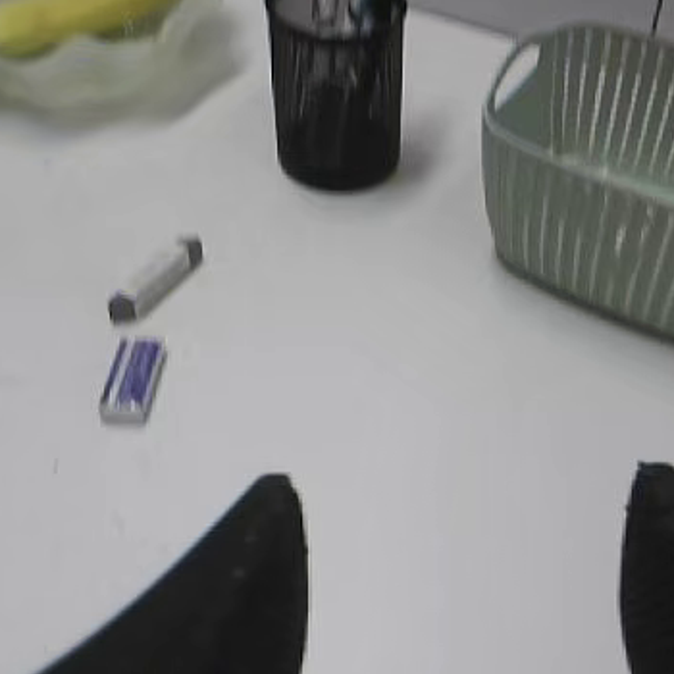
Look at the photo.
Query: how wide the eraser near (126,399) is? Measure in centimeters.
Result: Side to side, the width of the eraser near (126,399) is about 2.4cm.
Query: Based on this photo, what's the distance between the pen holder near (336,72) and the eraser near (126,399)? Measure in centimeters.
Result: The direct distance between the pen holder near (336,72) and the eraser near (126,399) works out to 21.7cm.
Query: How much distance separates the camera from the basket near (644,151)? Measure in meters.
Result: The camera is separated from the basket near (644,151) by 0.603m.
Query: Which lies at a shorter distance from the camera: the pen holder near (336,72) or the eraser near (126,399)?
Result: Comparing the pen holder near (336,72) and the eraser near (126,399), the smaller distance from the camera belongs to the eraser.
